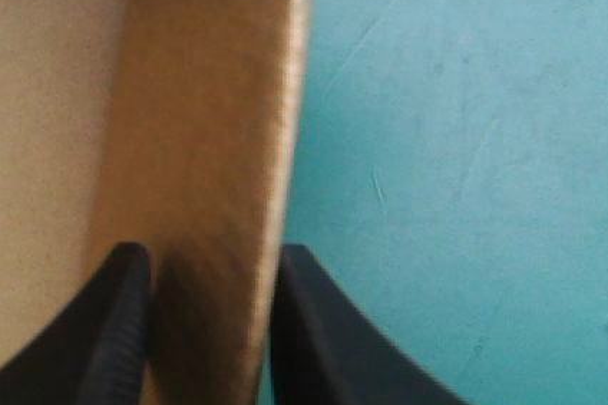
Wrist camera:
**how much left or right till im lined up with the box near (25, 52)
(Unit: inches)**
Estimate: 1.8 in left.

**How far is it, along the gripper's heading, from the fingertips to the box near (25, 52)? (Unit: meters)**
0.068 m from the fingertips.

